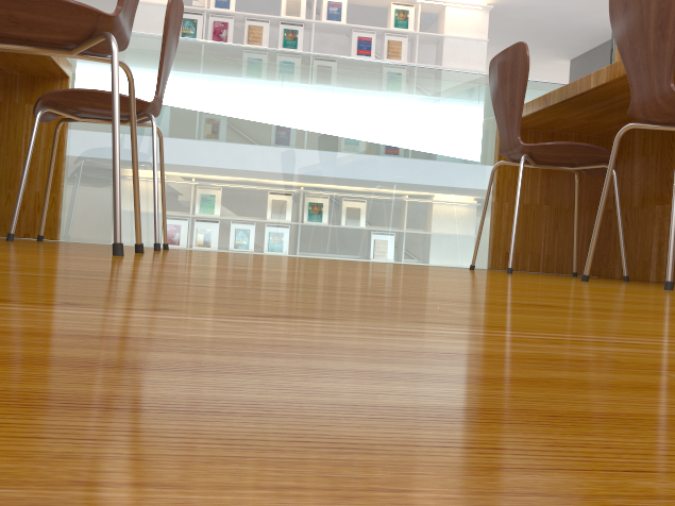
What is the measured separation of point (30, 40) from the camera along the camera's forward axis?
1639mm

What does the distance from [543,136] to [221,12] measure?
642cm

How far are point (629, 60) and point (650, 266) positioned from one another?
4.62 feet

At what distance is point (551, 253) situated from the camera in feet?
12.0

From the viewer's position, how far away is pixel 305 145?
3537 mm

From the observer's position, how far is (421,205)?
363 cm

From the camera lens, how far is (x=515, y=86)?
2793mm

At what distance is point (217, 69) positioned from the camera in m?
3.47

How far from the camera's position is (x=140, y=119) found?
2.55 m

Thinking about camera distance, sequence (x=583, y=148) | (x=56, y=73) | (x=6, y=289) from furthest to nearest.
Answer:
(x=56, y=73)
(x=583, y=148)
(x=6, y=289)

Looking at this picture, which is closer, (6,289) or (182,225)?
(6,289)

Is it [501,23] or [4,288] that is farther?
[501,23]

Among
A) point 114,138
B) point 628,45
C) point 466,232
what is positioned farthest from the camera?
point 466,232

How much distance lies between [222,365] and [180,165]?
3274 mm

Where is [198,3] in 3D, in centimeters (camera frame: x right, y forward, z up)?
(-144, 982, 259)

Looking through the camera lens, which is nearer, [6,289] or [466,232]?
[6,289]

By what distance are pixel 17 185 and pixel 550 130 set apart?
1.96 m

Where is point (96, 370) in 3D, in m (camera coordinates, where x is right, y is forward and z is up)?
(-0.05, 0.21, -0.03)

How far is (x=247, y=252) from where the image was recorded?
138 inches

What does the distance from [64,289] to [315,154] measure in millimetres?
3067

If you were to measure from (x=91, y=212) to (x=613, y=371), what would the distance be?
3256 mm

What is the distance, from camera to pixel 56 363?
22 centimetres

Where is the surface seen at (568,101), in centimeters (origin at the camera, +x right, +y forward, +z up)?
(74, 297, 48)
